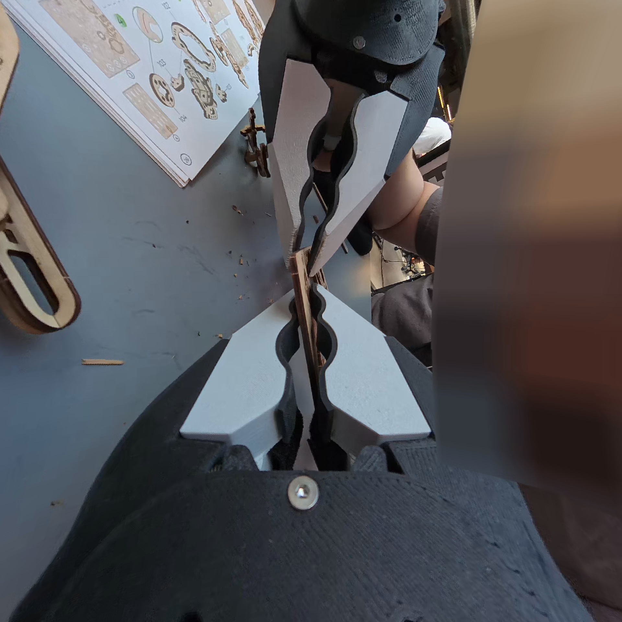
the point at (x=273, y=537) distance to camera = 1.8 in.
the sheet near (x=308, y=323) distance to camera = 4.1 in.
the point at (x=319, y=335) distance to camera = 4.2 in.
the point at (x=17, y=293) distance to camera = 2.6 in.
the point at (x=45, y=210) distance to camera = 3.7 in.
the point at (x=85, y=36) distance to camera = 4.6 in.
